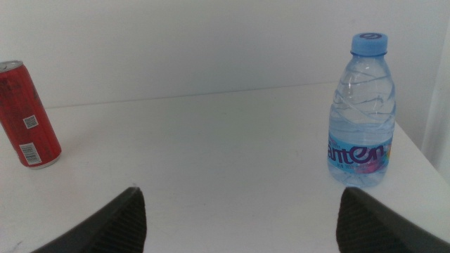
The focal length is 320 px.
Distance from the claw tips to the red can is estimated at 41.1 centimetres.
